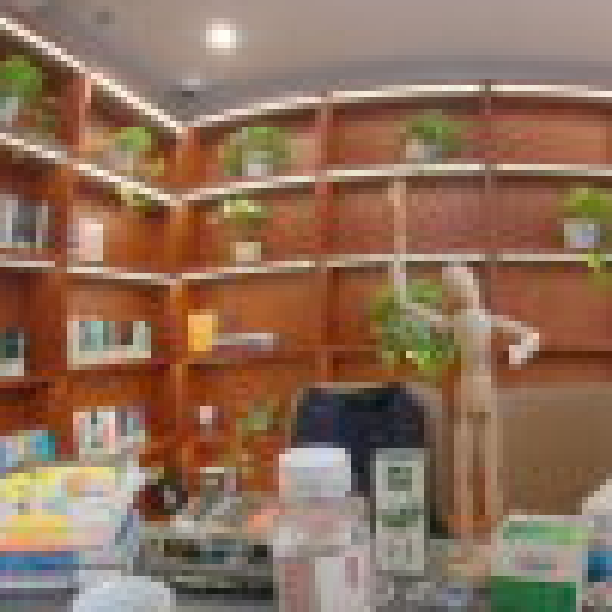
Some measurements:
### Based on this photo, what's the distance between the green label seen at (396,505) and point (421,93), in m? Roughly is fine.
2.40 m

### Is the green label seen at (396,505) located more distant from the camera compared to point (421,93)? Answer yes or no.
no

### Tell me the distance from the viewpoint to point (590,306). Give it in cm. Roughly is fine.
233 cm

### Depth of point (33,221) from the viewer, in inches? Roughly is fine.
74 in

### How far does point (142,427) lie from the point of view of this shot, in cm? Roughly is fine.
262 cm

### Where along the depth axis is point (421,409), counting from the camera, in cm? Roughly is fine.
108 cm

